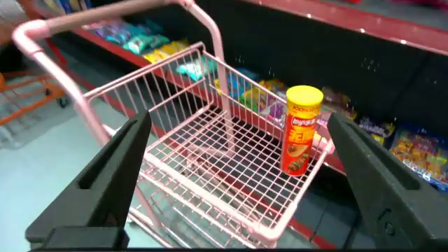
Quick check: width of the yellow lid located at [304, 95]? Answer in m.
Around 0.069 m.
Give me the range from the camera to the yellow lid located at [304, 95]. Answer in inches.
Around 17.4 in.
